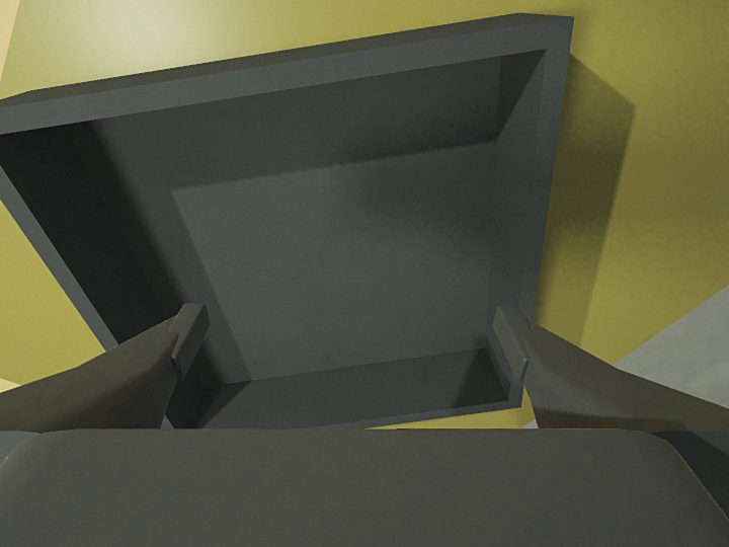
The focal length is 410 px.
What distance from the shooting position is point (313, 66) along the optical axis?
0.122 meters

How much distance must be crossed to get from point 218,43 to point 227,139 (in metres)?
0.035

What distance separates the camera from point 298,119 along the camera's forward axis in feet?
0.551

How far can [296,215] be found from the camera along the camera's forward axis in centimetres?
19.2

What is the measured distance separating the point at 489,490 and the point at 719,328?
5.083ft

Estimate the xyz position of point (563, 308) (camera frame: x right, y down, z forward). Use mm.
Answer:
(118, 21, 240)

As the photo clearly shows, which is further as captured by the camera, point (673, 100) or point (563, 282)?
point (563, 282)

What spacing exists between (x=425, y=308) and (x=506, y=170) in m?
0.090

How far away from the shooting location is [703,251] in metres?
0.222

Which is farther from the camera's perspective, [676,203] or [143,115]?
[676,203]

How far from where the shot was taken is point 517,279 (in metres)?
0.176

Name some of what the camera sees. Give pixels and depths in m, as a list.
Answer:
- tray (307,216): 0.193 m

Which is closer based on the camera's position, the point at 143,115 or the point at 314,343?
the point at 143,115

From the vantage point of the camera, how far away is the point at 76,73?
15.6 centimetres

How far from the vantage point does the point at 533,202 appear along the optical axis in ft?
0.497

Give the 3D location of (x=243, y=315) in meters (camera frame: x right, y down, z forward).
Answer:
(-0.067, 0.023, 0.224)

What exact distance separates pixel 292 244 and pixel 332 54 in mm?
98

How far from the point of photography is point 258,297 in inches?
8.57
